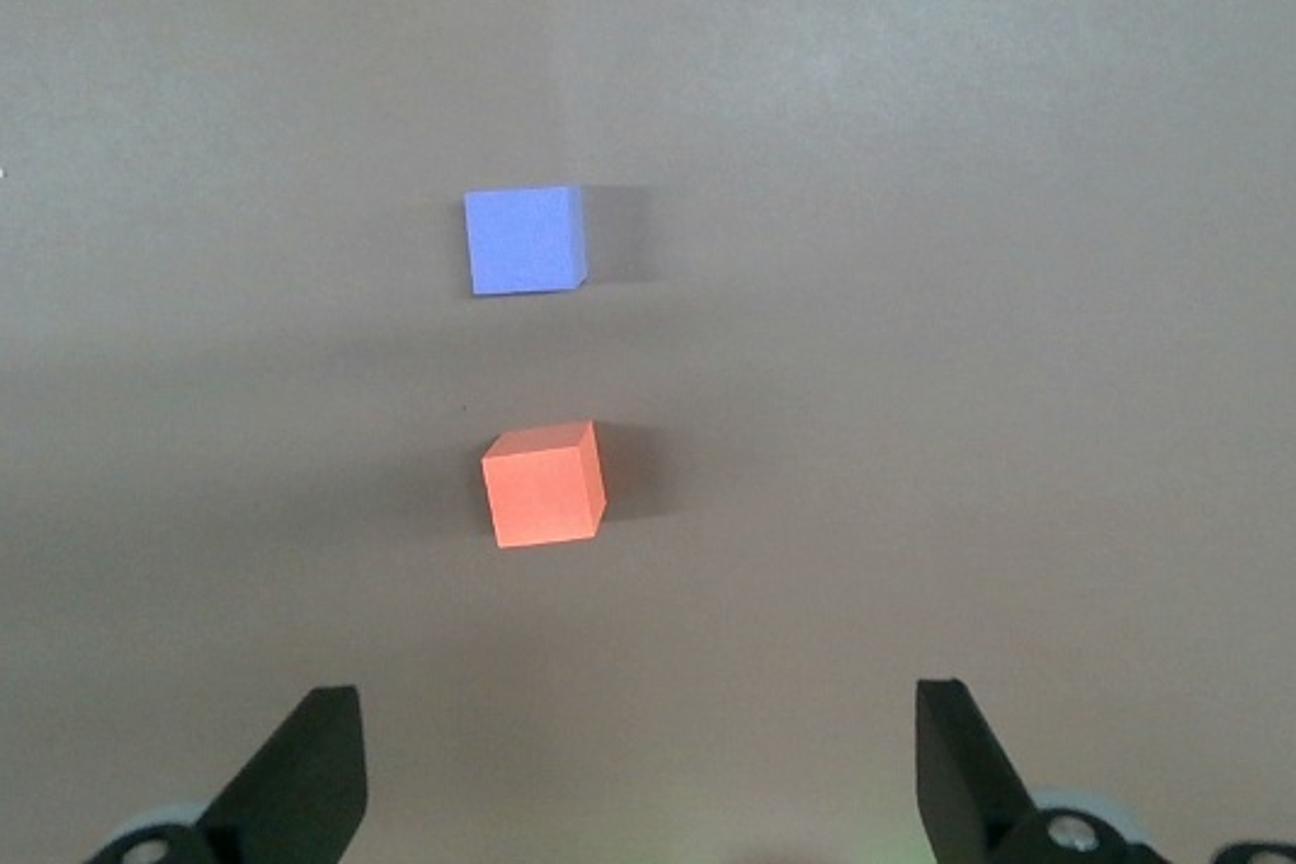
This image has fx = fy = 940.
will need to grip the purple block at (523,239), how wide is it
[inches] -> roughly 2.7 in
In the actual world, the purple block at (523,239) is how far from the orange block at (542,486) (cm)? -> Somewhere around 15.2 cm.
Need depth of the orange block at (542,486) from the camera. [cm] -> Roughly 57.9 cm.
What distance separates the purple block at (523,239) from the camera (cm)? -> Roughly 55.0 cm from the viewpoint.
